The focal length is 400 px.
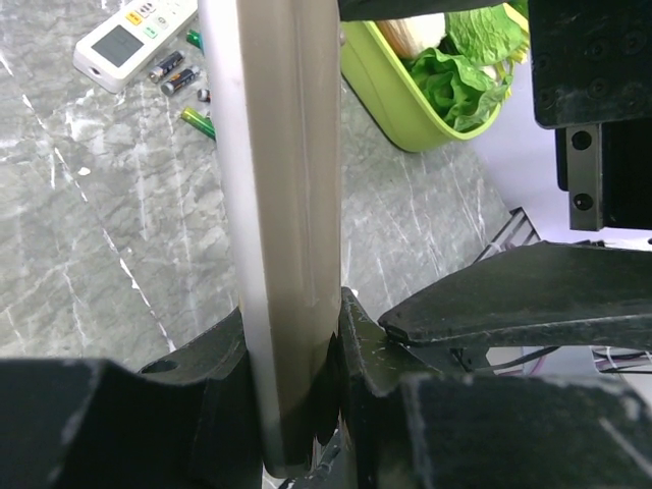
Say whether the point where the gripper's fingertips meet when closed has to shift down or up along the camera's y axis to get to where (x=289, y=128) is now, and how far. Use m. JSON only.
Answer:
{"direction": "up", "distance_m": 0.037}

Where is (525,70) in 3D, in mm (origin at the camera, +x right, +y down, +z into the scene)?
(315, -277, 621)

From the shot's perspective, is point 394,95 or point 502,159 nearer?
point 394,95

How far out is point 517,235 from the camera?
66.8 cm

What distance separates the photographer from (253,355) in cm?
8.5

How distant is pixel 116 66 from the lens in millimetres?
288

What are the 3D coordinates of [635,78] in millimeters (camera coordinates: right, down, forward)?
(83, -45, 105)

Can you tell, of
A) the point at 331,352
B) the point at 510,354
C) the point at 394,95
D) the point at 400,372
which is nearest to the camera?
the point at 400,372

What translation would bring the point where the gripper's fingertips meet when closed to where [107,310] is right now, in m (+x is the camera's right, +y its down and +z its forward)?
(-0.130, 0.022, 0.098)

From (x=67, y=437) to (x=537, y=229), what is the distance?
804 millimetres

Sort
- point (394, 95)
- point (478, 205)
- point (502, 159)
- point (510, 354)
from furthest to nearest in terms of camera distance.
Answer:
point (502, 159)
point (478, 205)
point (510, 354)
point (394, 95)

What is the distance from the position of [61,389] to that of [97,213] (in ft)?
0.874

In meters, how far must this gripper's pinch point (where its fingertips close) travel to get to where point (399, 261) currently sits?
0.310

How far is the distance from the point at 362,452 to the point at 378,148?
0.466m

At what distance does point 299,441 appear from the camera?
0.318 ft

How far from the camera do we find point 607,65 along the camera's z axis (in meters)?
0.108

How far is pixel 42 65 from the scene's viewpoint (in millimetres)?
274

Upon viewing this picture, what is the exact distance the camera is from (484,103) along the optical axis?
0.458 m

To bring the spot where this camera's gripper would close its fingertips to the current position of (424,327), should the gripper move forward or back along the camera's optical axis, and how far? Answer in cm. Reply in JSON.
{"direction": "back", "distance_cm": 6.0}

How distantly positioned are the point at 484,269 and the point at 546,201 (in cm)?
67.6

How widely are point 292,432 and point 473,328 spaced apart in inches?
1.92

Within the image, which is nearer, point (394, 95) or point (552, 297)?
point (552, 297)

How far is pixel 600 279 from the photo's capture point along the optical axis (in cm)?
9.3

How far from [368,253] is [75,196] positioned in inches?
10.44

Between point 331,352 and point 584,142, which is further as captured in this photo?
point 584,142

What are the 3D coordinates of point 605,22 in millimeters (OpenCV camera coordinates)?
(75, -60, 106)

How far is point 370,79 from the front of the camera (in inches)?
18.67
